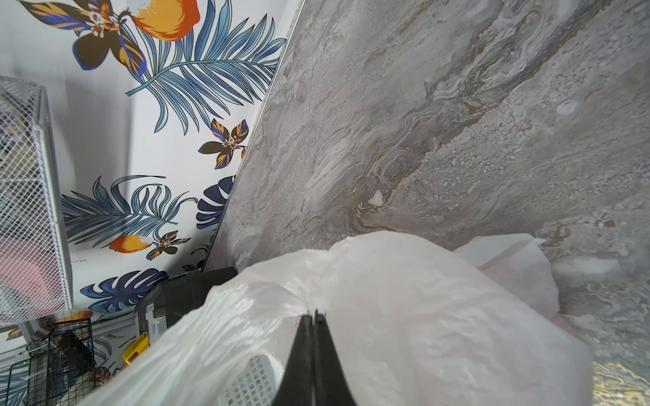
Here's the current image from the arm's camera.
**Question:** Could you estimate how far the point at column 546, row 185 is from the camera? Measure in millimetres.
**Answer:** 184 millimetres.

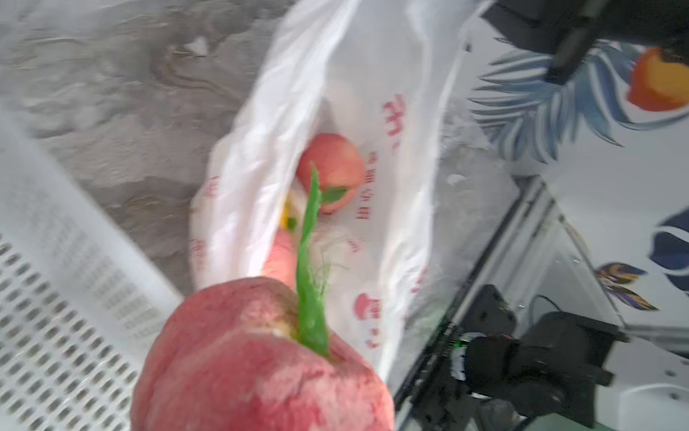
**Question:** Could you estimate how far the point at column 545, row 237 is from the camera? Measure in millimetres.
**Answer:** 634 millimetres.

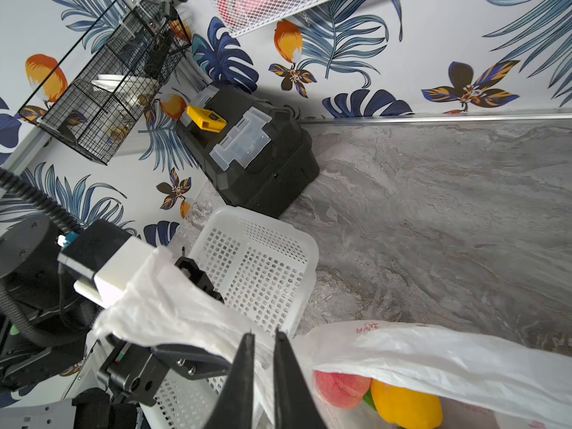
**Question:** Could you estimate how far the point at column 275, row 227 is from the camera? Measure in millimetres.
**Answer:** 416 millimetres.

